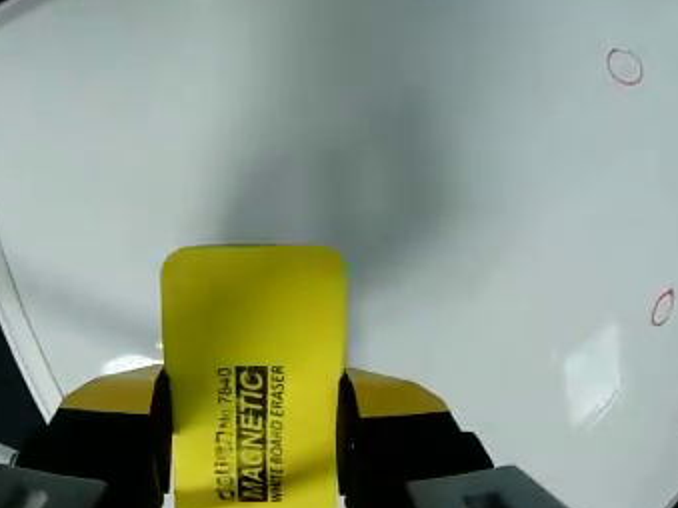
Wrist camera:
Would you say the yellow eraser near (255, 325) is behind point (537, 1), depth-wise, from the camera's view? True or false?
False.
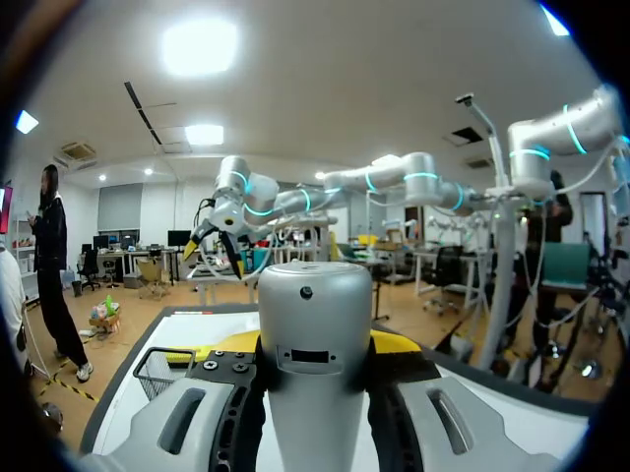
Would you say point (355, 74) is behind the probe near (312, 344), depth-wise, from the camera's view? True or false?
True.
